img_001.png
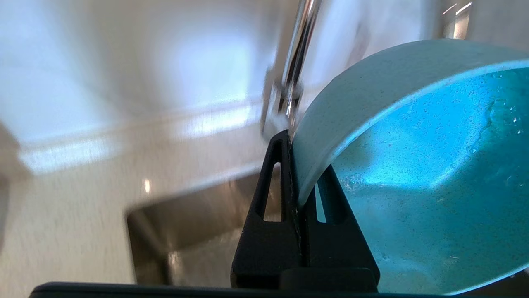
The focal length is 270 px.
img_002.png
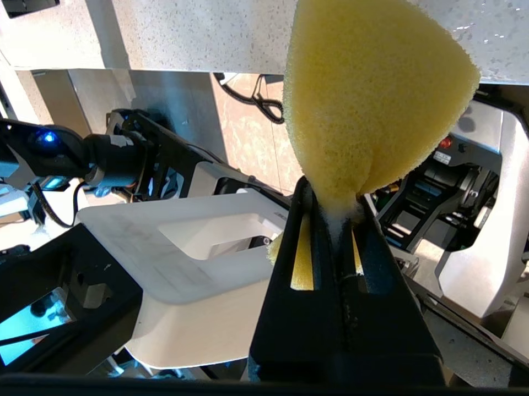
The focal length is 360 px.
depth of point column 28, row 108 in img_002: 43 inches.
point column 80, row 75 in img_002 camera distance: 119 inches.
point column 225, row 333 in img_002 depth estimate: 11 inches.
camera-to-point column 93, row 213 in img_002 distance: 12 inches.
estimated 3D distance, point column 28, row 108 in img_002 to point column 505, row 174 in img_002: 51 inches.
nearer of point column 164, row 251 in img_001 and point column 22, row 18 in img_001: Point column 22, row 18 in img_001.
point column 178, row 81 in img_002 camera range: 80 inches.
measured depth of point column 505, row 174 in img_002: 30 inches.
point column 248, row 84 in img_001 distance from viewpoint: 16 inches.
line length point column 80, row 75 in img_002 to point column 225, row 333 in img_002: 130 inches.
